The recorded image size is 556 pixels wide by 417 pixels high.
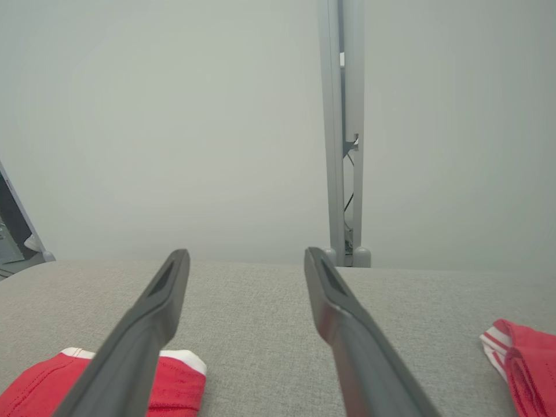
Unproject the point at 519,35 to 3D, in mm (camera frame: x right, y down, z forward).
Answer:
(384, -276, 501)

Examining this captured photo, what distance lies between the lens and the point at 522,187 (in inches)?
23.06

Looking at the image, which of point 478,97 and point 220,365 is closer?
point 220,365

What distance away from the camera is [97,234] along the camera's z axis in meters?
0.832

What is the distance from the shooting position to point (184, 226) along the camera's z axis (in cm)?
76.3

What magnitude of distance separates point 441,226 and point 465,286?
12.48 inches

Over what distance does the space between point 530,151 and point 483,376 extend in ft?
1.619

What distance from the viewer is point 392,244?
68.9cm

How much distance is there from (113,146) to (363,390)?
80.8 centimetres

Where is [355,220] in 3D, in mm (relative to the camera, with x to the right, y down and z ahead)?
(176, 29, 685)

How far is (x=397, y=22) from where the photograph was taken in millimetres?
530

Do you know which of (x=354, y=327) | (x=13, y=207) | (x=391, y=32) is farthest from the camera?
(x=13, y=207)

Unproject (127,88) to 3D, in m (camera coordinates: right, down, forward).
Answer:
(-0.349, -0.279, 0.643)

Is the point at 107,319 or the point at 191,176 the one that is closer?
the point at 107,319

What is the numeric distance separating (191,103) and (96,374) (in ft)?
2.166

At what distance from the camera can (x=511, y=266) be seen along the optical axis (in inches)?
25.41

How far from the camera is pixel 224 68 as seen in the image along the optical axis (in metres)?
0.600

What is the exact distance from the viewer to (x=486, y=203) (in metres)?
0.611

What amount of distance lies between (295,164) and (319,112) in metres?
0.115

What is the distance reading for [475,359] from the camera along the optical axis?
0.250 m

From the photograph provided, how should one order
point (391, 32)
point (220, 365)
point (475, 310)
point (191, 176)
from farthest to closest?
1. point (191, 176)
2. point (391, 32)
3. point (475, 310)
4. point (220, 365)

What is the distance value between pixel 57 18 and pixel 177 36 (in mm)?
299

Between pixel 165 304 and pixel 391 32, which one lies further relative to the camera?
pixel 391 32
